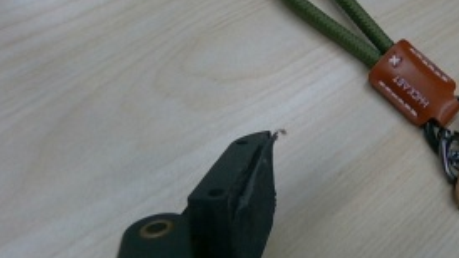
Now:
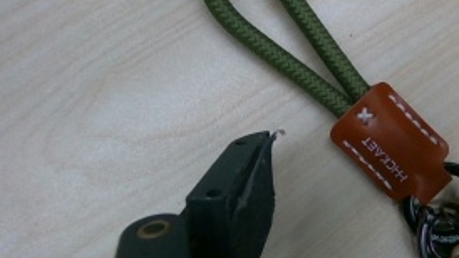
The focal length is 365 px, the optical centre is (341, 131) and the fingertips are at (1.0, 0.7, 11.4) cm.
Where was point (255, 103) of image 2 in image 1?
[310, 57]
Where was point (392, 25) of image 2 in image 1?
[403, 11]
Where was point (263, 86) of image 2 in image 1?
[316, 46]
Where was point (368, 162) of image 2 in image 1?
[398, 96]
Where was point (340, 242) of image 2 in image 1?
[374, 165]
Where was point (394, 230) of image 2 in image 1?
[419, 152]
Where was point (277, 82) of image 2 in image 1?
[326, 44]
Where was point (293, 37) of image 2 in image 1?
[337, 13]
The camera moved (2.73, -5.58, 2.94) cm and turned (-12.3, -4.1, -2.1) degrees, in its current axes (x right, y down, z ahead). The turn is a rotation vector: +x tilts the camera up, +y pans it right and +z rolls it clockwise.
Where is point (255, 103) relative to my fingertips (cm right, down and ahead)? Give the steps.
In image 1: (310, 57)
Lens distortion: small
With the camera's turn undone = (310, 57) rotated by (12.3, 4.1, 2.1) degrees = (339, -30)
Parallax in y = -30 - 103 = -133 px
Pixels from centre = -30 - 131 = -161 px
Depth = (focal length · move down - pixels from centre · move ahead) / parallax = (365 · (-5.58) - (-161) · 2.94) / (-133) = (-2036.7 - (-473.34)) / (-133) = -1563.36 / (-133) = 11.8 cm
Right of the camera = (x - centre x) · depth / focal length = (255 - 341) · 11.8 / 365 = -2.8 cm
Down from the camera = (y - centre y) · depth / focal length = (103 - 131) · 11.8 / 365 = -0.9 cm
From the fingertips = (right, down, depth) - fingertips = (-2.8, -0.9, 11.8) - (1.0, 0.7, 11.4) = (-3.8, -1.6, 0.4) cm
If I closed now, would that point be between the fingertips? maybe
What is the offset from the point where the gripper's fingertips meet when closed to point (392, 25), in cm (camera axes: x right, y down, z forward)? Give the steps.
In image 1: (403, 11)
Lens distortion: small
With the camera's turn undone = (403, 11) rotated by (12.3, 4.1, 2.1) degrees = (445, -84)
Parallax in y = -84 - 25 = -109 px
Pixels from centre = -84 - 131 = -215 px
Depth = (focal length · move down - pixels from centre · move ahead) / parallax = (365 · (-5.58) - (-215) · 2.94) / (-109) = (-2036.7 - (-632.1)) / (-109) = -1404.6 / (-109) = 12.9 cm
Right of the camera = (x - centre x) · depth / focal length = (392 - 341) · 12.9 / 365 = 1.8 cm
Down from the camera = (y - centre y) · depth / focal length = (25 - 131) · 12.9 / 365 = -3.7 cm
From the fingertips = (right, down, depth) - fingertips = (1.8, -3.7, 12.9) - (1.0, 0.7, 11.4) = (0.8, -4.4, 1.5) cm
If I closed now, would that point be between the fingertips? no
